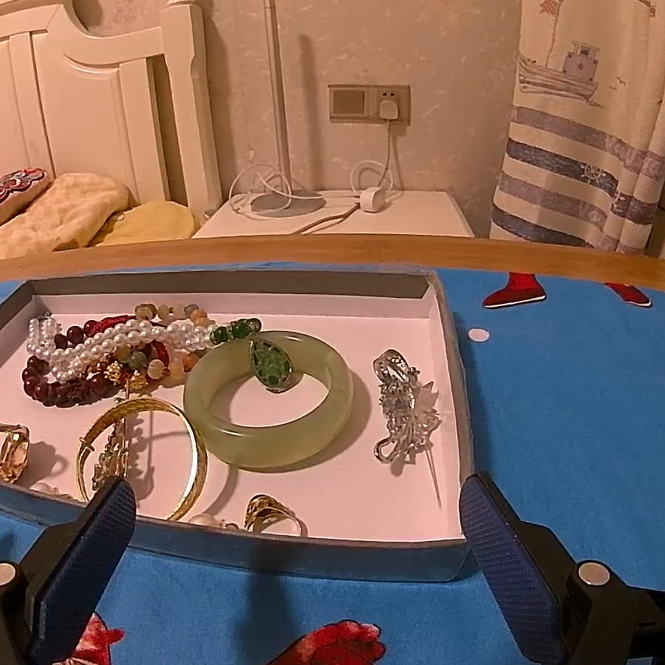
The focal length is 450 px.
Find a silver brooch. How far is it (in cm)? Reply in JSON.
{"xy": [403, 407], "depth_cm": 19.6}
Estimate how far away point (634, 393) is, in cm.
20.3
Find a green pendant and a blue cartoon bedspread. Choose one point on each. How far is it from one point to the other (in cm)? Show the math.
Green pendant: at (271, 359), depth ≈ 22.5 cm
Blue cartoon bedspread: at (627, 407), depth ≈ 19.6 cm
Difference in the image plane ≈ 19.2 cm
Depth difference = 22.5 − 19.6 = 2.9 cm
Distance = √(difference in the image plane² + depth difference²) = √(19.2² + 2.9²) = 19.4 cm
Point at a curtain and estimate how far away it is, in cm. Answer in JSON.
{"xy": [627, 98], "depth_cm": 43.9}
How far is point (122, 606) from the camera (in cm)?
14.0
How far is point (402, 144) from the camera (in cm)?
90.6
